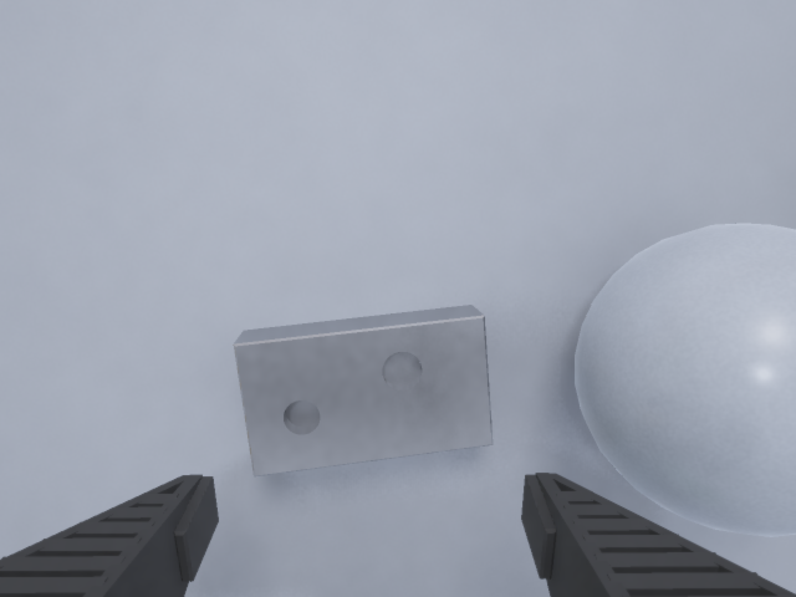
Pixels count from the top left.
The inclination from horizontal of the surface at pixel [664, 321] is 64°.
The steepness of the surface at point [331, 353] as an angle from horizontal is 0°.
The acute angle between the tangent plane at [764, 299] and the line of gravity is 40°.
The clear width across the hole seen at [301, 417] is 0.009 meters.
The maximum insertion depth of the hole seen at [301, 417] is 0.005 meters.
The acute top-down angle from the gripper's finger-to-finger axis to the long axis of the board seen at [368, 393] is 5°.
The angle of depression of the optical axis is 78°.
